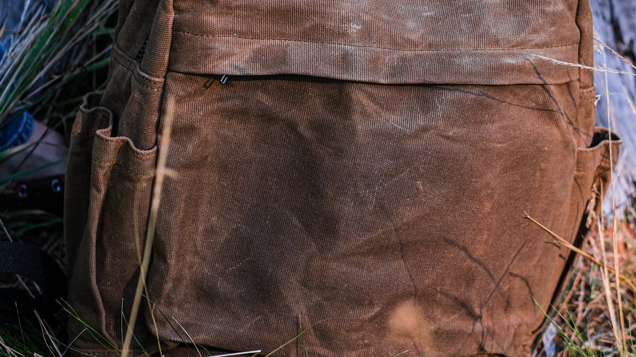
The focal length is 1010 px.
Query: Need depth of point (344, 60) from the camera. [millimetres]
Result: 637 millimetres
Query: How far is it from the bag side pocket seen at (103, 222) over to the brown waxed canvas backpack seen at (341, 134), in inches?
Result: 7 inches
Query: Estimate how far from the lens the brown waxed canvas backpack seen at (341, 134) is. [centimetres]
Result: 64 centimetres
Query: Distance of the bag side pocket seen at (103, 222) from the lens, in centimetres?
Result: 68 centimetres
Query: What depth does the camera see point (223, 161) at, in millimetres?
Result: 657 millimetres
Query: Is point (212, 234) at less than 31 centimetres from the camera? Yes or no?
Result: no
